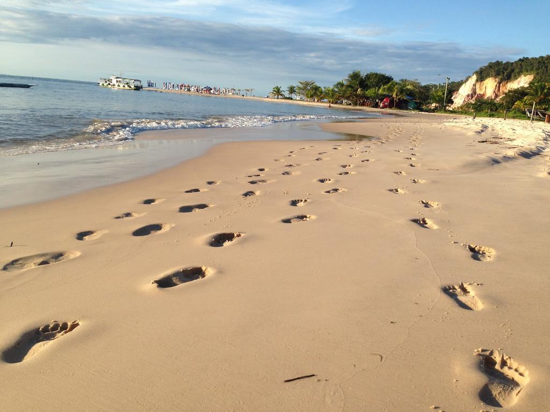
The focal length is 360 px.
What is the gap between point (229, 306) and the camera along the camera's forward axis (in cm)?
232

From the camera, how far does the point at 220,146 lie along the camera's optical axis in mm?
10672

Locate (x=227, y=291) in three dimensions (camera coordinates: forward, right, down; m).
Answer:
(2.50, -0.33, 0.60)

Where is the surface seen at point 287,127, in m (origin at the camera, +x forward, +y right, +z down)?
(18.84, 0.64, -4.14)

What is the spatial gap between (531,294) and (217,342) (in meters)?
2.14

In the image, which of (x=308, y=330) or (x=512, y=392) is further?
(x=308, y=330)

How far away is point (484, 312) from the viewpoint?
2223 mm

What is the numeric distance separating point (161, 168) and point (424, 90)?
82.1m

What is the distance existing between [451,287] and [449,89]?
74.3 metres

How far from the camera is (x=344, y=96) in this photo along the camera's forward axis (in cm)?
7375

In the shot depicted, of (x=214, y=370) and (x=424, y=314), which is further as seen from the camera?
(x=424, y=314)

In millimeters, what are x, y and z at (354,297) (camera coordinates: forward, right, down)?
(2400, 538, 617)

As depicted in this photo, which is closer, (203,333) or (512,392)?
(512,392)

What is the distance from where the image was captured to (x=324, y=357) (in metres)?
1.82

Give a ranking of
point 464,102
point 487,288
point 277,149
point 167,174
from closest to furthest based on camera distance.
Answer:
point 487,288
point 167,174
point 277,149
point 464,102

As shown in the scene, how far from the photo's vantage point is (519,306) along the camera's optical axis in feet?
7.52

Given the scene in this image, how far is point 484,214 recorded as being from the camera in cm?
408

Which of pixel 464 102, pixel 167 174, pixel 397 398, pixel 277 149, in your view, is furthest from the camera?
pixel 464 102

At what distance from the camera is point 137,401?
1598 mm

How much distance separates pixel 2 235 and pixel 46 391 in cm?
271

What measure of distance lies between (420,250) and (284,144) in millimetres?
8546

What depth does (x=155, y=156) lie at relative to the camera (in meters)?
8.80

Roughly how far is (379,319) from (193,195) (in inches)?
141
